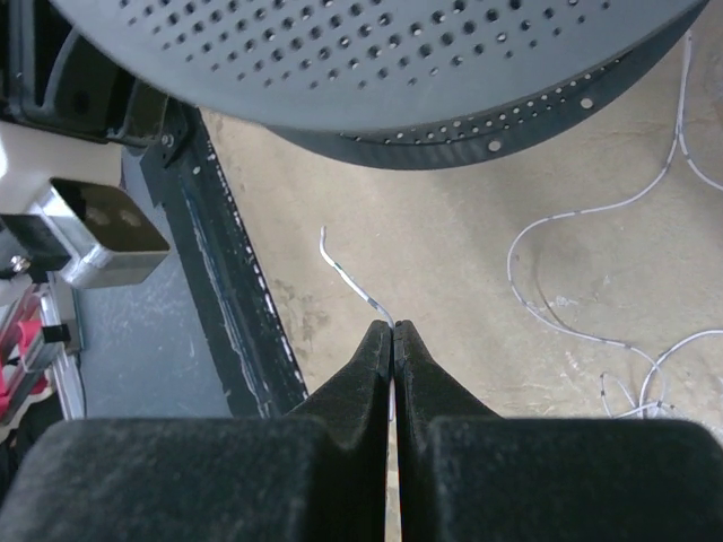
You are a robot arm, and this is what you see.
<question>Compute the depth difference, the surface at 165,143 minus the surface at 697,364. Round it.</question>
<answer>31 cm</answer>
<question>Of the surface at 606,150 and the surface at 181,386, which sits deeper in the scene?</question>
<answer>the surface at 181,386</answer>
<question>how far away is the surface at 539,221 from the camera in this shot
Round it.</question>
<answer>28 cm</answer>
